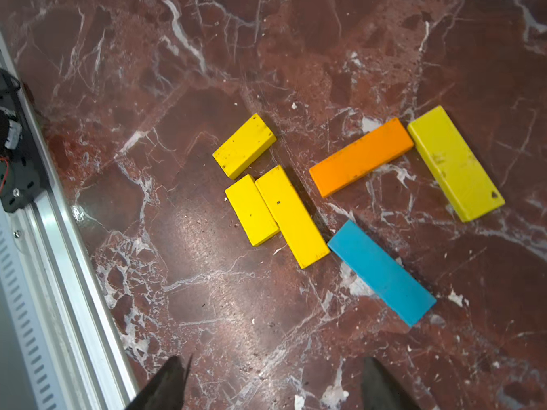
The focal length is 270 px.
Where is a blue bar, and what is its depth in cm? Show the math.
Pixel: (380, 274)
Edge pixels: (368, 286), (394, 259)
Apparent span = √((394 − 368)² + (286 − 259)²) = 37 px
True span ≈ 2.9 cm
Distance from the camera = focal length × true span / apparent span = 270 × 2.9 / 37 = 21.2 cm
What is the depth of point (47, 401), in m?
0.32
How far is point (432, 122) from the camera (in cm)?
23.1
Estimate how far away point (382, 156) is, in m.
0.24
